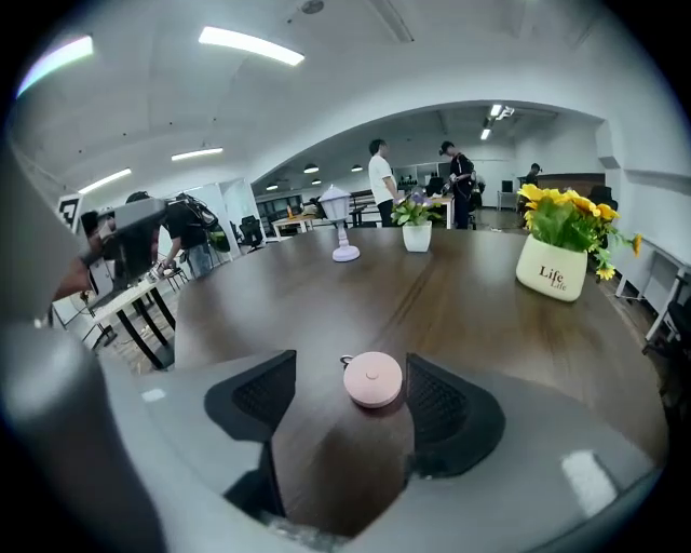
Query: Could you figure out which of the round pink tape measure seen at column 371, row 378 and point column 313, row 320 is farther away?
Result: For the round pink tape measure seen at column 371, row 378 versus point column 313, row 320, the deeper object is point column 313, row 320.
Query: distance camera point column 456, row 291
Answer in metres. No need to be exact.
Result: Looking through the camera, point column 456, row 291 is about 0.23 m away.
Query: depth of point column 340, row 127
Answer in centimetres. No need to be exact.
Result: Point column 340, row 127 sits 233 cm from the camera.
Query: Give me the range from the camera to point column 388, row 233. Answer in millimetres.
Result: The camera sees point column 388, row 233 at a depth of 615 mm.
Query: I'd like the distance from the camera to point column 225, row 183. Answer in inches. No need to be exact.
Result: The range from the camera to point column 225, row 183 is 141 in.
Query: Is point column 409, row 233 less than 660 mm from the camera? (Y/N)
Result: Y.
